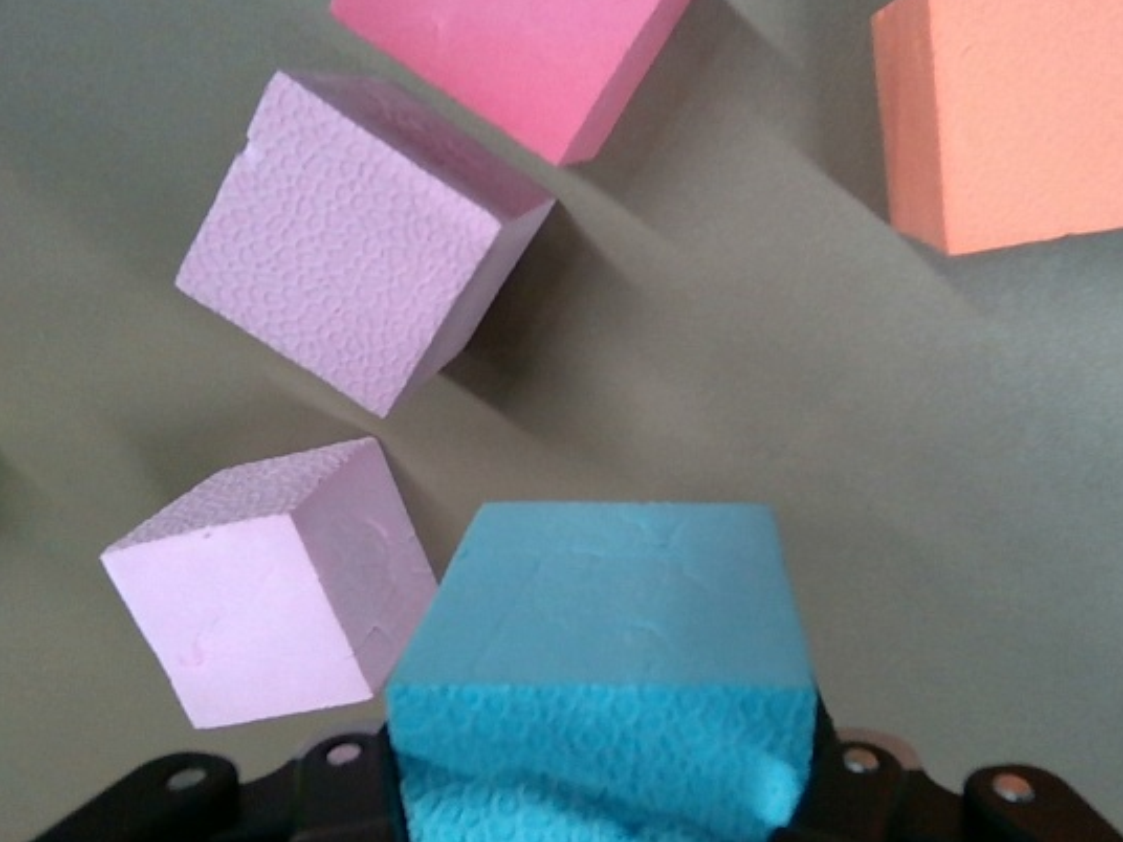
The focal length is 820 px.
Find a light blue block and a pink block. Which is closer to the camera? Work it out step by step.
Light blue block: pixel (604, 685), depth ≈ 11.2 cm
Pink block: pixel (277, 589), depth ≈ 22.7 cm
Compare the depths: 11.2 < 22.7
Closer: light blue block
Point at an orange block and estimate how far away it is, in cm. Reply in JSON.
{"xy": [1050, 82], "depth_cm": 17.0}
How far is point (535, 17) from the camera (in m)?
0.174
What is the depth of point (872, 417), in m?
0.262
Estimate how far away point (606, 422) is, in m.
0.268
